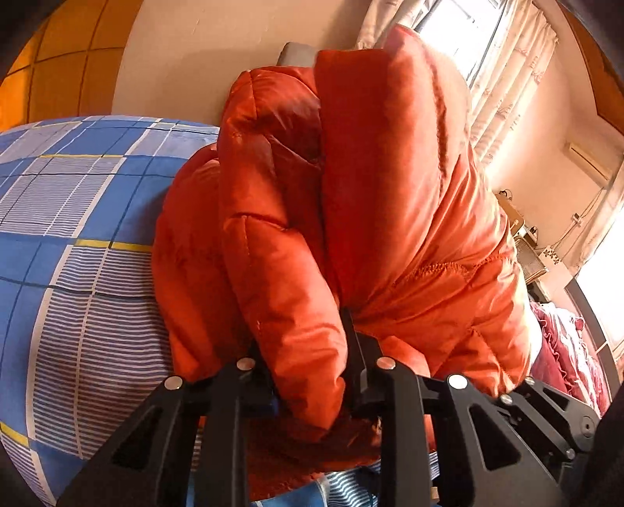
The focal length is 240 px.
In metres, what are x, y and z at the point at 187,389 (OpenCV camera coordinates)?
(-0.040, 0.041, 0.062)

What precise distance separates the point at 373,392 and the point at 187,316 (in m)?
0.079

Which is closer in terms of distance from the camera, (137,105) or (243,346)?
(243,346)

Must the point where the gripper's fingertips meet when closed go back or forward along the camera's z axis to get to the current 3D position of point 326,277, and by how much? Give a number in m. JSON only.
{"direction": "back", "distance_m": 0.039}

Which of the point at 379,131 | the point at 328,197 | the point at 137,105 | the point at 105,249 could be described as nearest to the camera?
the point at 379,131

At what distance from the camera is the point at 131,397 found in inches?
3.17

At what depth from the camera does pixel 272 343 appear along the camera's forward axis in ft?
0.209

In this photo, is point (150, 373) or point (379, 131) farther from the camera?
point (150, 373)

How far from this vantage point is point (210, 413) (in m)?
0.052

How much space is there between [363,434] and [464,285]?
9.0cm

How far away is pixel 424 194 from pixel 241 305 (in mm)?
74

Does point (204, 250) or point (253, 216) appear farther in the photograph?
point (204, 250)

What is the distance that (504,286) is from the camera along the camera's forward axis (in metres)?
0.112

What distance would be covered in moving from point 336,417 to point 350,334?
34mm

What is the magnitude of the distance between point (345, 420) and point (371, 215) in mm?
69

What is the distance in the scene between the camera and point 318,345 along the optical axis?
0.214 ft

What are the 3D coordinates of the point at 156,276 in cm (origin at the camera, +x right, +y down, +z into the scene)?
(-7.9, 0.8, 10.5)

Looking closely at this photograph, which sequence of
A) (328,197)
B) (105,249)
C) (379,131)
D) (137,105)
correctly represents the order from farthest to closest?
(137,105)
(105,249)
(328,197)
(379,131)

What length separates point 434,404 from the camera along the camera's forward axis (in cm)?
6.1

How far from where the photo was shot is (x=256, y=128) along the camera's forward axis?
0.255 ft

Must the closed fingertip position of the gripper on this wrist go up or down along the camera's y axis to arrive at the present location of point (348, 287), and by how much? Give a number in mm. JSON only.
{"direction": "up", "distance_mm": 24}

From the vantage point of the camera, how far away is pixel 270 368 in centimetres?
6.4

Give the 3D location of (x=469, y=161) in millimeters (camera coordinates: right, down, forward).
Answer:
(83, -52, 98)

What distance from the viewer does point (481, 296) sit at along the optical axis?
11.0cm

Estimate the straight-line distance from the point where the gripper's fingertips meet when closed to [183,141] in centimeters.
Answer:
31.3

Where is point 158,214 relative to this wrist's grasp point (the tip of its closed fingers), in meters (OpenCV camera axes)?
(-0.130, -0.075, 0.042)

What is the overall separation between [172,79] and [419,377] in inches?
58.16
